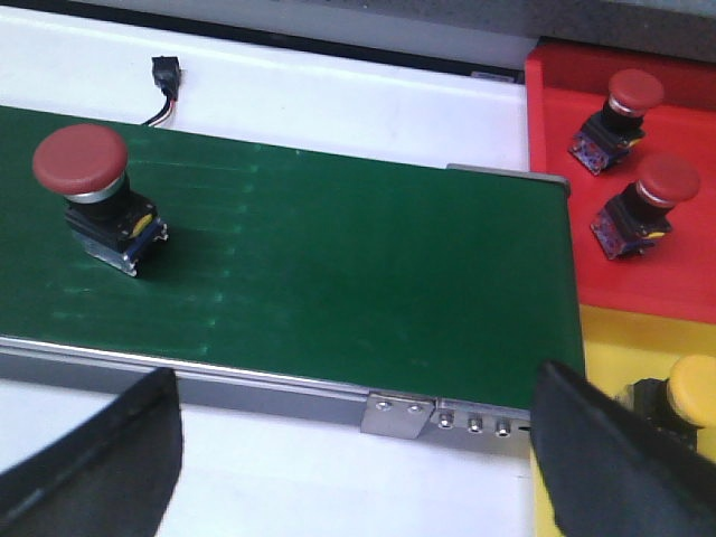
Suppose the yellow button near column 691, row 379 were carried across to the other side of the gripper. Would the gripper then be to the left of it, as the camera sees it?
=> no
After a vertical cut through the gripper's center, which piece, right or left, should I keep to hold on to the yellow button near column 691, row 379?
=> right
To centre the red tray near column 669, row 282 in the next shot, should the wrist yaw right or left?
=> right
